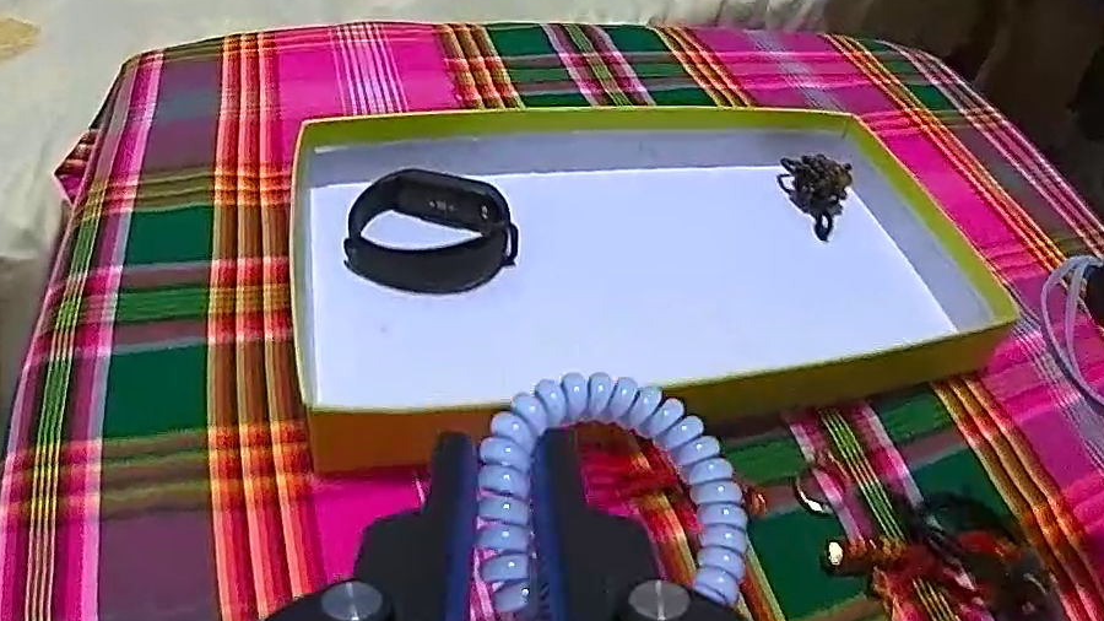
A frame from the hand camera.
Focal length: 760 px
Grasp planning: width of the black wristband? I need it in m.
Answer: Measured across, the black wristband comes to 0.068 m.
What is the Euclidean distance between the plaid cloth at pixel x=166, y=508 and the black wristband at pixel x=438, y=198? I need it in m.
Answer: A string stretched from the plaid cloth at pixel x=166, y=508 to the black wristband at pixel x=438, y=198 would measure 0.161 m.
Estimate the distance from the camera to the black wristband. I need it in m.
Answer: The camera sees the black wristband at a depth of 0.305 m.
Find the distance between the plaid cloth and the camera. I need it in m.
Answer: From the lens, the plaid cloth is about 0.204 m away.
